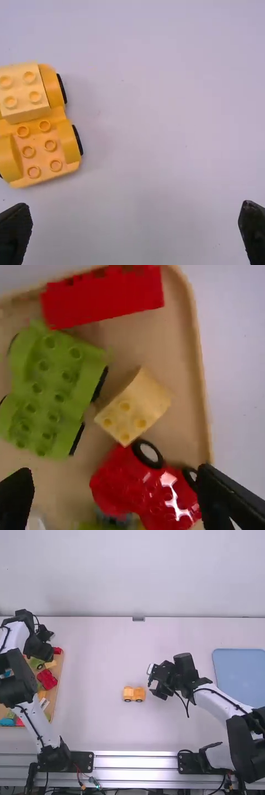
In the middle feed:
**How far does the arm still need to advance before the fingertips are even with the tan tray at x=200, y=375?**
0.072 m

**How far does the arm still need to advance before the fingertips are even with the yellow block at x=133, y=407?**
0.055 m

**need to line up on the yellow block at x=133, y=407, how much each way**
Right by 0.013 m, up by 0.006 m

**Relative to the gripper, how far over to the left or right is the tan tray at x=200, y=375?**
Right by 0.060 m

